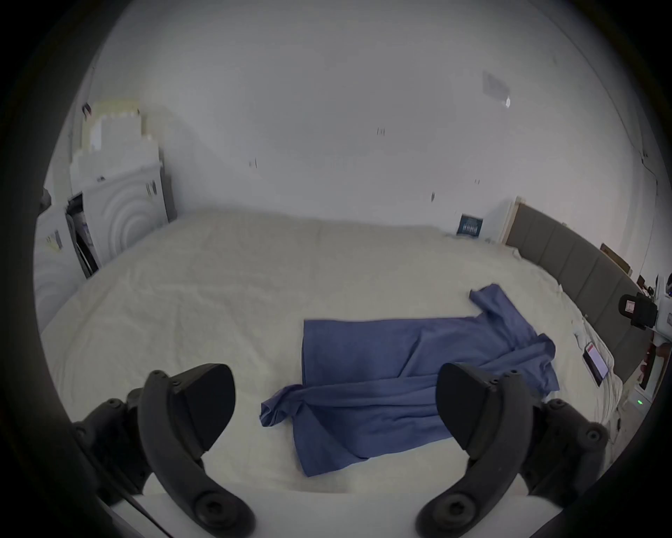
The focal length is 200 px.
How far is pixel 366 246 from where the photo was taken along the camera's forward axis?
28.43 inches

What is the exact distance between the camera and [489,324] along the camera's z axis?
0.397m

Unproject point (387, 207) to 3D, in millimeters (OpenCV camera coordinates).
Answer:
(277, -334, 1017)

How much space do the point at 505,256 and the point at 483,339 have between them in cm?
72.6

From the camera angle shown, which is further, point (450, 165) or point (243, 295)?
point (450, 165)

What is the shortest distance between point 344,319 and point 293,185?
2.696 feet

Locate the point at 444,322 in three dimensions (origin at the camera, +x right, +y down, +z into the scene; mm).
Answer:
(248, 122, 405)

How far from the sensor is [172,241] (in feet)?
2.046

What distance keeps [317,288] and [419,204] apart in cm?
82.7

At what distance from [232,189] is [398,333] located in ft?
3.623

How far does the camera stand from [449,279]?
0.577 m

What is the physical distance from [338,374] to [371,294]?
0.230 meters

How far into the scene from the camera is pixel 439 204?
0.992 meters

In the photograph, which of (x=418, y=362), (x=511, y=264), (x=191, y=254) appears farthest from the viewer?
(x=511, y=264)

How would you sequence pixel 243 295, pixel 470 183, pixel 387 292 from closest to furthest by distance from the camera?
pixel 243 295, pixel 387 292, pixel 470 183

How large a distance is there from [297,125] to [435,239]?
88.1 cm

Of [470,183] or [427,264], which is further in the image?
[470,183]

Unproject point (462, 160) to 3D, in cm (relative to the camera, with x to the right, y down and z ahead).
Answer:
(69.5, -60.4, 84.4)

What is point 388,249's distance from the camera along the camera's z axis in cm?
72.0

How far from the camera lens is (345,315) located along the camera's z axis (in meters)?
0.419

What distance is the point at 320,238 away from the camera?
75.0cm

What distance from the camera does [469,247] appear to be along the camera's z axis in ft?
2.810
